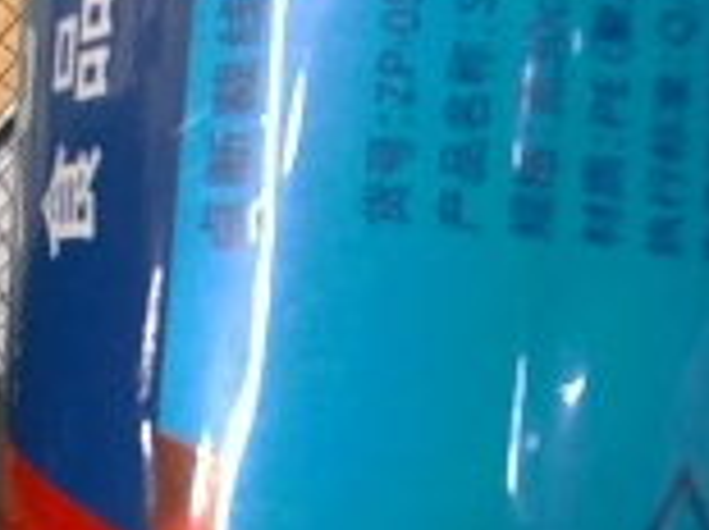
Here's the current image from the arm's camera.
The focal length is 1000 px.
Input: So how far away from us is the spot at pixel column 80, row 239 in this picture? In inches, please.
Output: The distance from the camera to the spot at pixel column 80, row 239 is 2.5 in.
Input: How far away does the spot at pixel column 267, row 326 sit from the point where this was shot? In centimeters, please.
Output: In this image, the depth of the spot at pixel column 267, row 326 is roughly 5.7 cm.
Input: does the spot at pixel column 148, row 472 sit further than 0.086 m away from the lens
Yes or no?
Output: No.
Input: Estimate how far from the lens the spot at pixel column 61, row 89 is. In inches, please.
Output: The distance between the lens and the spot at pixel column 61, row 89 is 2.6 in.
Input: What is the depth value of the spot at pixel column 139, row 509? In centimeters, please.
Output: From where the picture was taken, the spot at pixel column 139, row 509 is about 5.9 cm away.
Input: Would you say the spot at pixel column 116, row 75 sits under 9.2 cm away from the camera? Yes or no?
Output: Yes.
